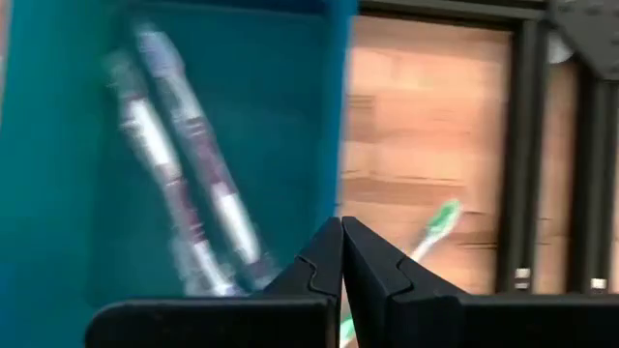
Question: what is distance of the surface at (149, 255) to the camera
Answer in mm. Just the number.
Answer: 221

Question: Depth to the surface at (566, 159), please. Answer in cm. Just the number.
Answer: 23.2

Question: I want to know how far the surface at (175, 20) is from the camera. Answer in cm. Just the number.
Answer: 22.5

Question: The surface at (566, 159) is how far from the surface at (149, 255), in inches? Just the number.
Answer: 12.3

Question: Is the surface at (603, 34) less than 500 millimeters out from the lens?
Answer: Yes

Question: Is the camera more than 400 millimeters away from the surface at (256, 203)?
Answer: No

